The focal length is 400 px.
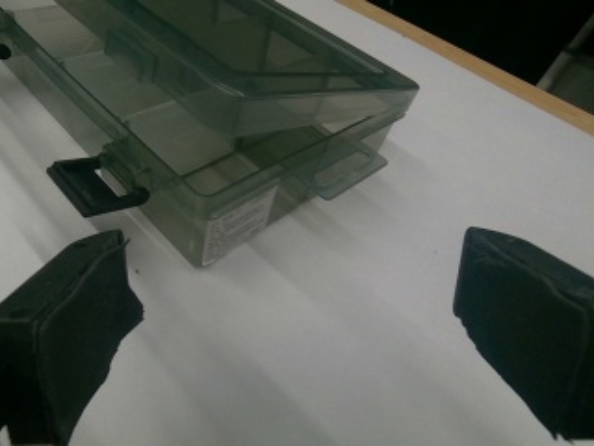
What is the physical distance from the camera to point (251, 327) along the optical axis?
14.7 centimetres

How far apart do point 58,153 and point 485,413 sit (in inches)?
8.14

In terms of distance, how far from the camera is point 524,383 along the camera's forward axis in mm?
79

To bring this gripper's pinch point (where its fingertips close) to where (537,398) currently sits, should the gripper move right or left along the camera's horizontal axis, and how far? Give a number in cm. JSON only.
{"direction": "right", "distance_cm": 4.5}

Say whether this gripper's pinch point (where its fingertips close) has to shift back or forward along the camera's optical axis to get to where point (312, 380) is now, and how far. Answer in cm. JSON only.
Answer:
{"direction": "forward", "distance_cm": 2.7}

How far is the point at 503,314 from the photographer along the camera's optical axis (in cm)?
8.4

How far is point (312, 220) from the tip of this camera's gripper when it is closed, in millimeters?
80

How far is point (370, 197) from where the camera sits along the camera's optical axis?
21.3cm

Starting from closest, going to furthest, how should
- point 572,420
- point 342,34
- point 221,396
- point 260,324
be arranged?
point 572,420, point 221,396, point 260,324, point 342,34

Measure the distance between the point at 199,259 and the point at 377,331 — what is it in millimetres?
74

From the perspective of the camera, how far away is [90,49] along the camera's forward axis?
0.693 ft

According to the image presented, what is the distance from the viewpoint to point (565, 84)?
4.817ft

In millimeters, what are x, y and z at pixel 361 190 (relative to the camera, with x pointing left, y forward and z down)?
(-33, 215, -17)

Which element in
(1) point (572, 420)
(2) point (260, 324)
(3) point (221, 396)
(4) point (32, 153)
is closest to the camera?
(1) point (572, 420)

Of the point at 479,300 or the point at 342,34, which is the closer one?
the point at 479,300

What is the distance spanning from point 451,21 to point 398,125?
1.611 m

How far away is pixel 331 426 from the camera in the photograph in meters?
0.131

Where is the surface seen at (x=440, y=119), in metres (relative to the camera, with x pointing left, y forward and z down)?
(-0.097, 0.287, -0.071)

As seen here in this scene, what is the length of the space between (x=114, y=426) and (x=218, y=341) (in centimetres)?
4.1

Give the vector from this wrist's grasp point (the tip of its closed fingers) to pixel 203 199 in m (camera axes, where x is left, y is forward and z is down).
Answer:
(0.028, 0.014, -0.014)

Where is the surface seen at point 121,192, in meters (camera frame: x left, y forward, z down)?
(0.065, 0.144, -0.011)

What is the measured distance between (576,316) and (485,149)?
228 mm

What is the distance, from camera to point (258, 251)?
17.1 centimetres

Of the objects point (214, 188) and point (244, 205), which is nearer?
point (244, 205)

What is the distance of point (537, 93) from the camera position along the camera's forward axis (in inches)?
16.04
